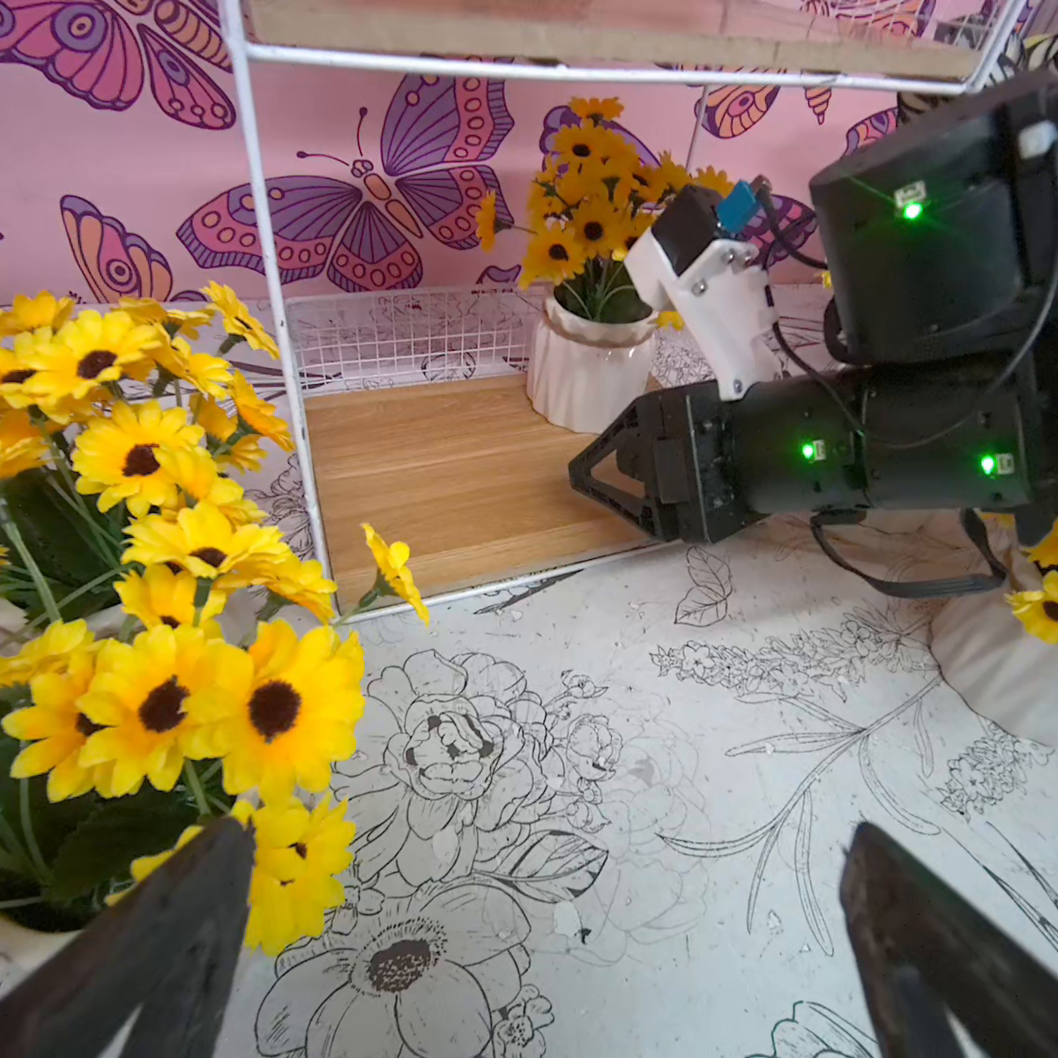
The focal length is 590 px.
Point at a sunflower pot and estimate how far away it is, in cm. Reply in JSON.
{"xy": [589, 361], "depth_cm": 41.4}
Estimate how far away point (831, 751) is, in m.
0.303
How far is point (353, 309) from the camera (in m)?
0.549
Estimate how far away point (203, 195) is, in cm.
51.5
